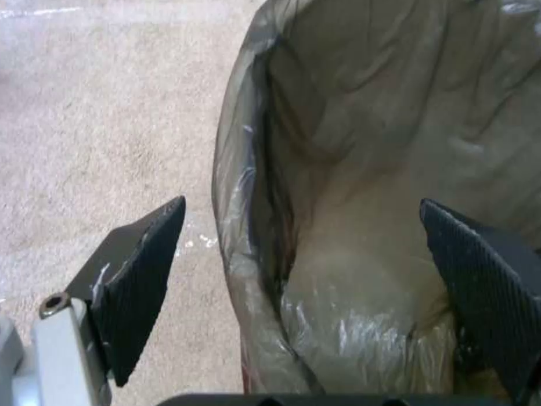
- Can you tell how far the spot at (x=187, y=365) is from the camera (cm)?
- 28.1cm
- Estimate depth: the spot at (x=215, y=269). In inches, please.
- 13.0in
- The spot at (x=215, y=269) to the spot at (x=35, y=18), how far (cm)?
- 47.4cm
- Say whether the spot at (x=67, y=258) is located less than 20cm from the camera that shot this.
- No
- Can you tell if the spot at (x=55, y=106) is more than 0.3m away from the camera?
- Yes
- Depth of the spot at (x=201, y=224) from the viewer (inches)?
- 14.0in
